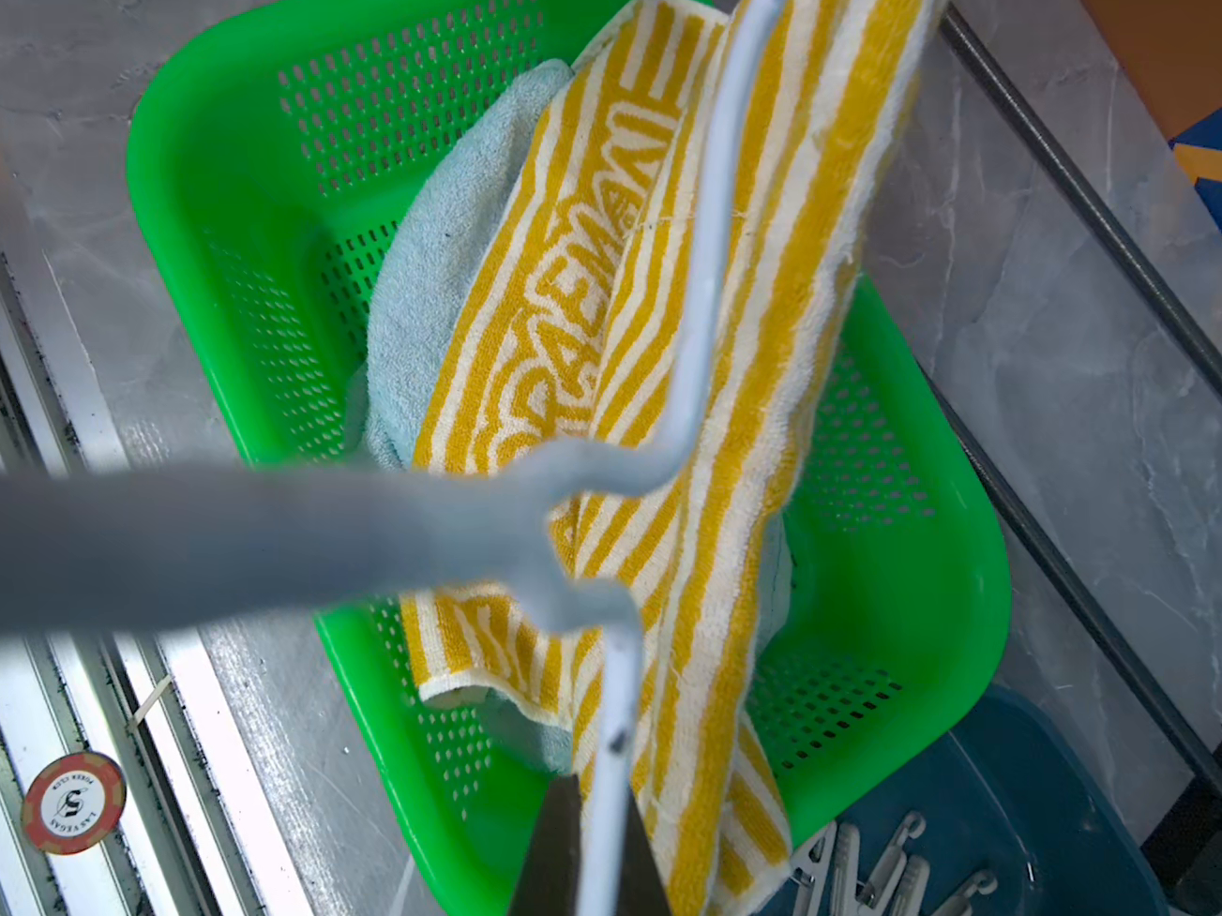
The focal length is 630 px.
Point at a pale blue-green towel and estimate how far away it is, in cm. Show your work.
Position in the image: (450, 226)
Opposite edges: (365, 437), (515, 77)
Span in the image = sqrt((515 - 365)**2 + (437 - 77)**2) = 390 px
Actual span ~ 18.6 cm
Distance = focal length * actual span / span in the image = 630 * 18.6 / 390 = 30.0 cm
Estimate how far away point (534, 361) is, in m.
0.291
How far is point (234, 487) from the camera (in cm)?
6.3
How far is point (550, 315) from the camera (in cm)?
29.7
